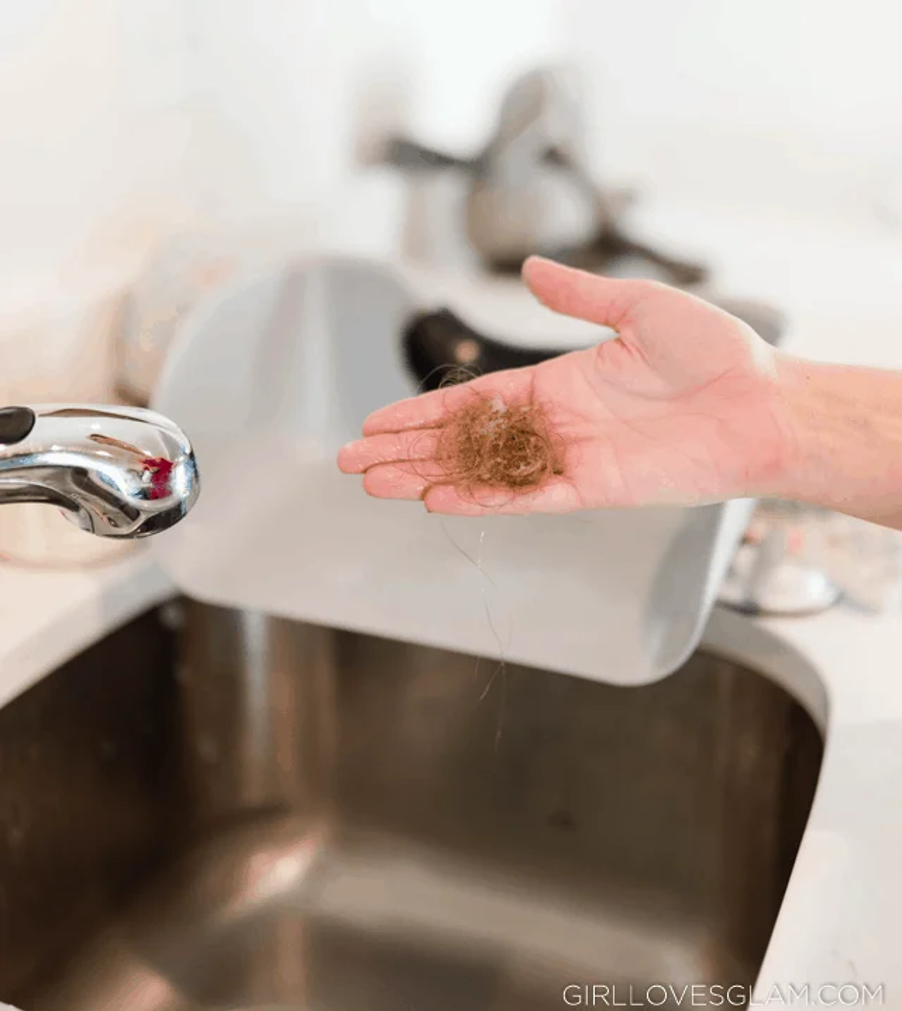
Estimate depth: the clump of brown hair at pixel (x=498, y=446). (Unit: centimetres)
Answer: ~64.5 cm.
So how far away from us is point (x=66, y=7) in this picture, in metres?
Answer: ~0.747 m.
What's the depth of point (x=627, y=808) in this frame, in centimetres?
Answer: ~70.9 cm.
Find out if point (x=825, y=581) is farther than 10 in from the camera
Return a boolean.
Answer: True
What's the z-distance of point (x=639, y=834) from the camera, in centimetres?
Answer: ~70.6 cm.
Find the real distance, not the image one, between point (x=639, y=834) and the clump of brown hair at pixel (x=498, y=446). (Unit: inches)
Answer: ~7.4 in.
